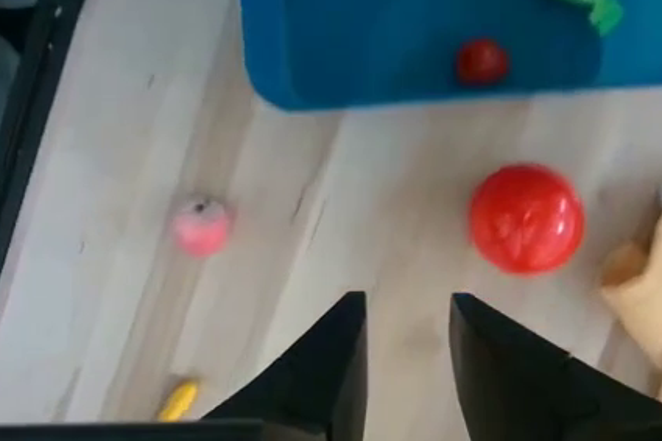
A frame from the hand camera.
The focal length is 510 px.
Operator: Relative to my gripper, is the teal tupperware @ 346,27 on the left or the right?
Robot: left
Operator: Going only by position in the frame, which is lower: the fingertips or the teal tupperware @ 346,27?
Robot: the fingertips
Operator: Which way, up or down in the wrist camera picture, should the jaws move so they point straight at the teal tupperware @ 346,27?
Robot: up
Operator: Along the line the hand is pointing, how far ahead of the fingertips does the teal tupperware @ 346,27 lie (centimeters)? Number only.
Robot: 17.9
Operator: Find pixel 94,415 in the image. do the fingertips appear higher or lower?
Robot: higher
